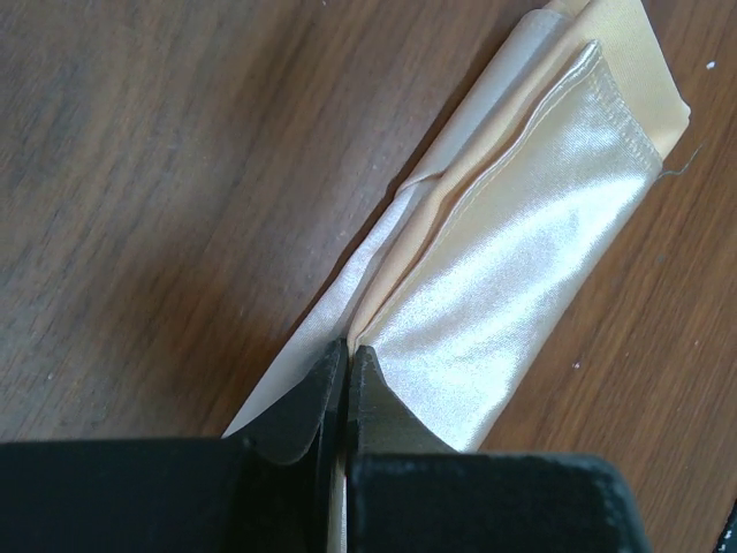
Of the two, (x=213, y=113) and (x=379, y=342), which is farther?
(x=379, y=342)

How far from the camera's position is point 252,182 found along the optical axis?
0.137m

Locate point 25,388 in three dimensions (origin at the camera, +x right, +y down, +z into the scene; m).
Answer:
(-0.096, 0.030, 0.122)

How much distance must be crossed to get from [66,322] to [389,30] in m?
0.133

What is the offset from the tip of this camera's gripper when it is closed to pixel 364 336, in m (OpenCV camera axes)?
(0.004, -0.006, 0.001)

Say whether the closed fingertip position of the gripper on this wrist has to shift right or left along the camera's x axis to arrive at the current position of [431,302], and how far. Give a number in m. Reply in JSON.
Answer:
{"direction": "right", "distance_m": 0.027}

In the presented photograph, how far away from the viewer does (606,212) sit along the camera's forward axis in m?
0.175

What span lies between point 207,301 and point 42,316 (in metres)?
0.043

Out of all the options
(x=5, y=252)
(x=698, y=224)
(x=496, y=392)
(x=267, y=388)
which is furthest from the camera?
(x=698, y=224)

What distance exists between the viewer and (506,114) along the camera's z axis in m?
0.157

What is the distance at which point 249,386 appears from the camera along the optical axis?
0.475 ft

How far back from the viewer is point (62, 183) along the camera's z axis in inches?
4.71

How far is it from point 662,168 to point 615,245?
4.3 cm

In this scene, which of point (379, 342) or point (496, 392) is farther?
point (496, 392)

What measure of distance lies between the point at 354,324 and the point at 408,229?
0.120ft

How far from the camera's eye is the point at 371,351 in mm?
135

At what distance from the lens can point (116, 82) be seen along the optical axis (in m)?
0.121

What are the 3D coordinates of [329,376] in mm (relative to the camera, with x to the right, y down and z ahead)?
(-11, 24, 110)

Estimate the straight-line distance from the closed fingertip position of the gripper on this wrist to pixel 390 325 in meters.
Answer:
0.016

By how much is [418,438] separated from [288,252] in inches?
3.32

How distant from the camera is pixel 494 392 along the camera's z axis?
17.1cm

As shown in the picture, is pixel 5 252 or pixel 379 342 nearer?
pixel 5 252

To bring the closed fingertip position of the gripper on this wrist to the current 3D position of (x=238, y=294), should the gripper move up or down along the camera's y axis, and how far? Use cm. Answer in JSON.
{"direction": "up", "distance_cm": 2.0}

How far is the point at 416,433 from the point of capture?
78 millimetres

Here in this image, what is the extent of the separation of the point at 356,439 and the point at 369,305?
0.077 metres

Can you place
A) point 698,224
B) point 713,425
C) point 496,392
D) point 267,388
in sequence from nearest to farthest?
1. point 267,388
2. point 496,392
3. point 698,224
4. point 713,425

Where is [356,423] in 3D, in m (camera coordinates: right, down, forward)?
(-0.004, 0.027, 0.083)
